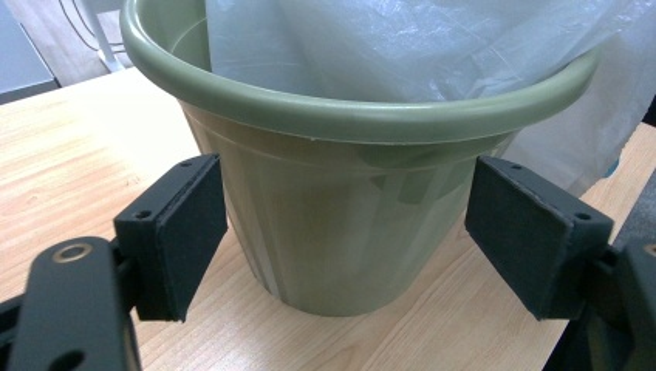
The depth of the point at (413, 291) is 26.8 centimetres.
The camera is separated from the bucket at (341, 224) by 15.4 centimetres.
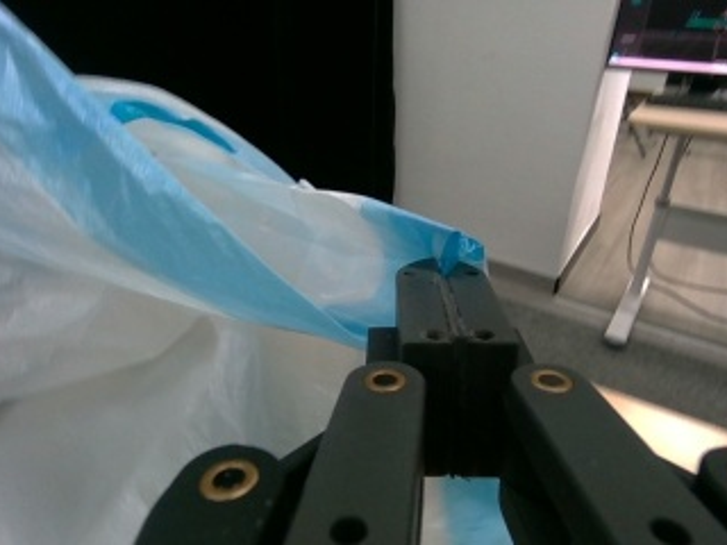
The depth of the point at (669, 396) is 138.0 centimetres.
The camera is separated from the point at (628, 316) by 165.2 centimetres.
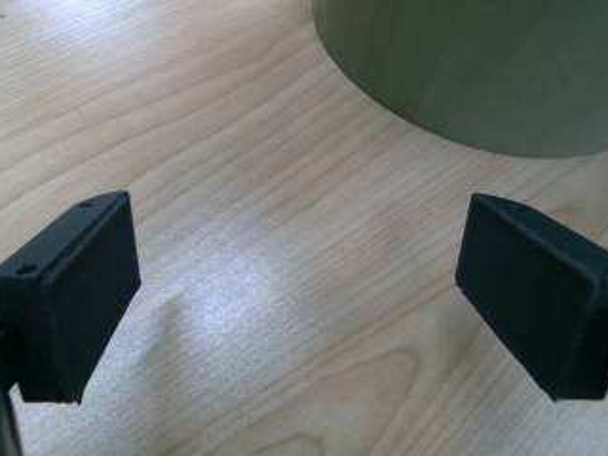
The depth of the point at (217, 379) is 11.2 centimetres.
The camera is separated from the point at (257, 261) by 12.9 centimetres.
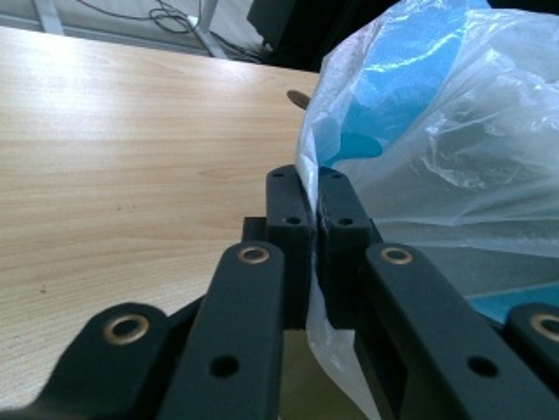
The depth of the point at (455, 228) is 14.6 centimetres.
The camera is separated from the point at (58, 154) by 28.6 centimetres.
